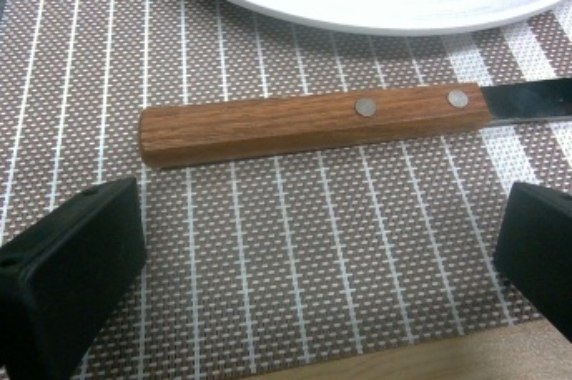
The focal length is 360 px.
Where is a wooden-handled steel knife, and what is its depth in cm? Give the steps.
Pixel: (192, 135)
Endpoints: (387, 90), (390, 138)
Apparent size = √((390 − 387)² + (138 − 90)²) = 48 px
Physical size ≈ 1.4 cm
Distance from the camera = focal length × physical size ÷ apparent size = 360 × 1.4 ÷ 48 = 10.5 cm
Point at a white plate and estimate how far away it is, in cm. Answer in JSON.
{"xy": [404, 9], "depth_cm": 12.1}
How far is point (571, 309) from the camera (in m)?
0.07
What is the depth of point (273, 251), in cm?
9.7
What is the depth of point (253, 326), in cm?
9.0
